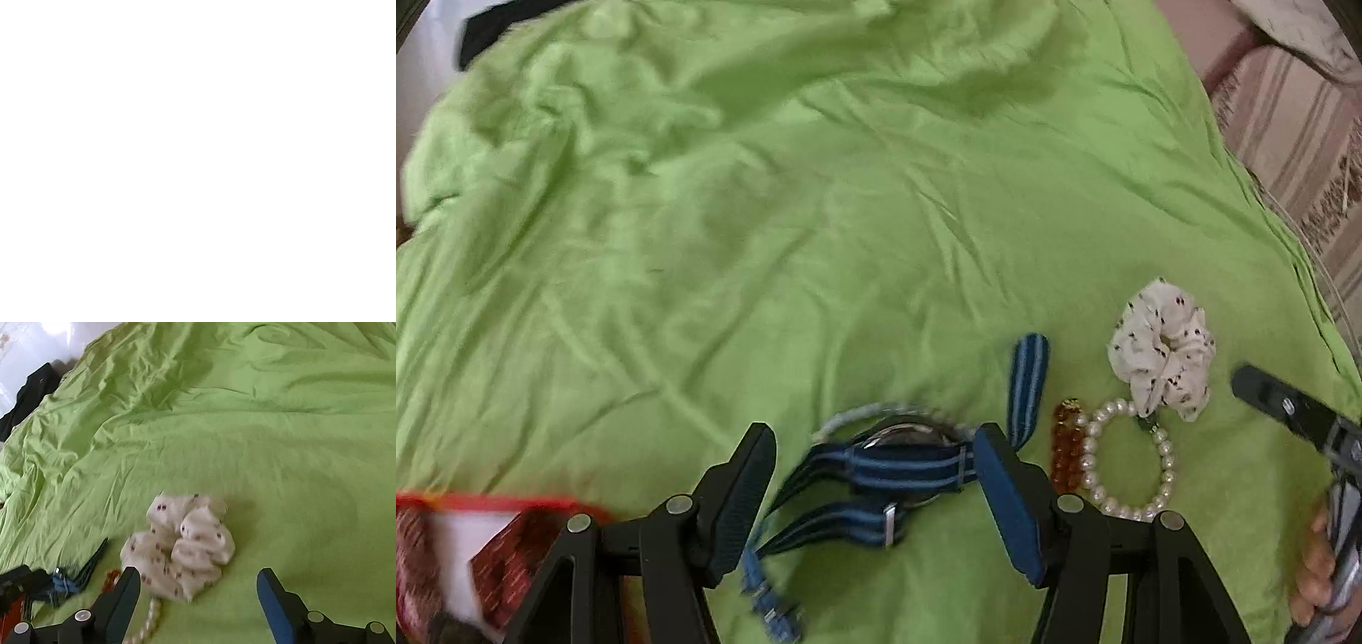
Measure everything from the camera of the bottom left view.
> Need depth of the scrunchie @ 184,549 from the camera.
14.6 cm.
> Okay, the black garment @ 26,398 versus the spot at pixel 161,343: which one's closer to the camera?
The spot at pixel 161,343, I think.
> Tell me if the spot at pixel 152,594 is beyond 9 cm from the camera. Yes or no?
Yes.
> How far back from the lens is the spot at pixel 133,387?
Looks like 34.9 cm.
